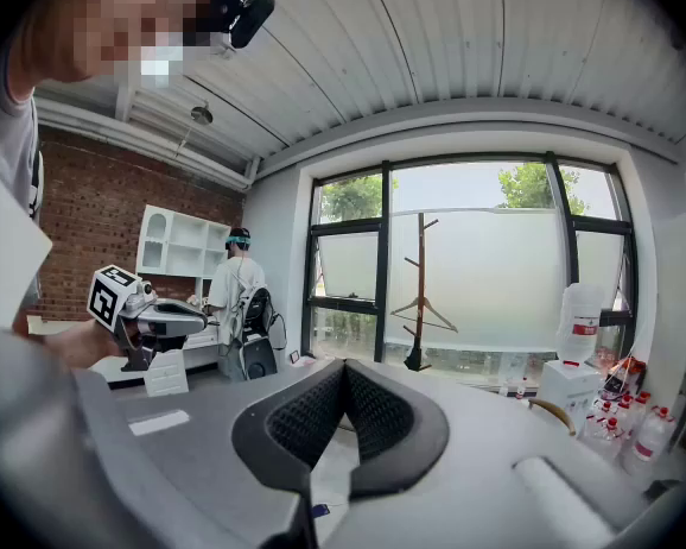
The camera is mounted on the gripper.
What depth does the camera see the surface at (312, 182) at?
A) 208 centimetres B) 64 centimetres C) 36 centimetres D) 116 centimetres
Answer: A) 208 centimetres
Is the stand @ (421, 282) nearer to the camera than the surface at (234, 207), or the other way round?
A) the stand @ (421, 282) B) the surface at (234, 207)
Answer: A) the stand @ (421, 282)
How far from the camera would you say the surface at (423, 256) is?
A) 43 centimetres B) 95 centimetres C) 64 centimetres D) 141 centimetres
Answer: B) 95 centimetres
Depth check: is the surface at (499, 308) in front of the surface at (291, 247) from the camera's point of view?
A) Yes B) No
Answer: A) Yes
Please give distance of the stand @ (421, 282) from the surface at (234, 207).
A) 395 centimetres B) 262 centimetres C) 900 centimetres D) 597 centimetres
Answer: B) 262 centimetres
